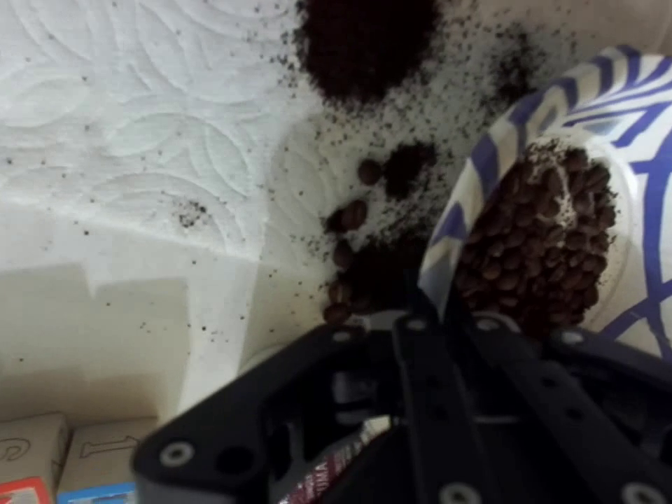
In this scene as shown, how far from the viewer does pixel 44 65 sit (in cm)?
14.1

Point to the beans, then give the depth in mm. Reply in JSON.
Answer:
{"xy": [535, 242], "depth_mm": 179}

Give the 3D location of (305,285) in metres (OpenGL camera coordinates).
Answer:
(-0.011, -0.012, -0.187)

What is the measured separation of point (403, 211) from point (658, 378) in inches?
3.86

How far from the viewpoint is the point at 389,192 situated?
0.594ft

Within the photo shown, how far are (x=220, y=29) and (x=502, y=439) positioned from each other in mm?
129

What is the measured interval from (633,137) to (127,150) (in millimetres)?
164

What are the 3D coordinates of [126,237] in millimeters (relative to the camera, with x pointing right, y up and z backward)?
(-68, 5, -164)

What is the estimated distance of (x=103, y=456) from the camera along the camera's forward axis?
169 mm

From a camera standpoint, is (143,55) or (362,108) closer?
(143,55)

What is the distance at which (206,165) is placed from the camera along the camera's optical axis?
0.162 meters

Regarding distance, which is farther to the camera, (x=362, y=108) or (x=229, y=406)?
(x=362, y=108)

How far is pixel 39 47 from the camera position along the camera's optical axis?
139 millimetres

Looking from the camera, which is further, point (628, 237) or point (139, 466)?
point (628, 237)

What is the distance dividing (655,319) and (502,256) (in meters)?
0.062

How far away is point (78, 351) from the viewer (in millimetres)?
175

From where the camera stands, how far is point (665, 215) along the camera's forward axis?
18.2cm

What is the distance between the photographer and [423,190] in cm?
18.4
